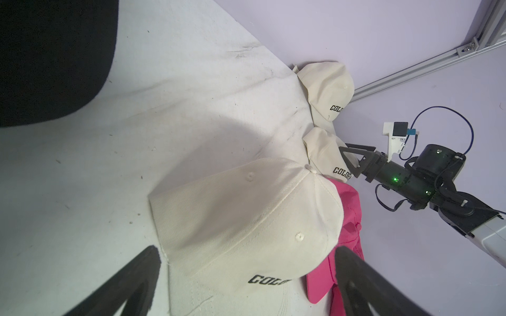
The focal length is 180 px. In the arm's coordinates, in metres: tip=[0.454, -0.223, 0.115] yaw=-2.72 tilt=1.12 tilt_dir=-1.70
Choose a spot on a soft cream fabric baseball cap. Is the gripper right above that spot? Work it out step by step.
Soft cream fabric baseball cap: at (322, 143)
Spot straight below the gripper: (179, 249)
Error right in the image ≈ 0.341 m
Error up in the image ≈ 0.211 m
Image right, in the arm's axes = (cos(yaw), sin(yaw)) = (cos(-2.72), sin(-2.72)) = (-0.912, -0.409)
Image up, in the arm's axes = (-sin(yaw), cos(yaw)) = (0.409, -0.912)
Move = error right × image right + error up × image up = 0.341 × (-0.912, -0.409) + 0.211 × (0.409, -0.912) = (-0.225, -0.332) m
New position = tip + move = (0.454, -0.223) + (-0.225, -0.332) = (0.229, -0.555) m
Length of the move = √((-0.225)² + (-0.332)²) = 0.401 m
Lined up (within 0.02 m)? 0.401 ≥ 0.02, so no
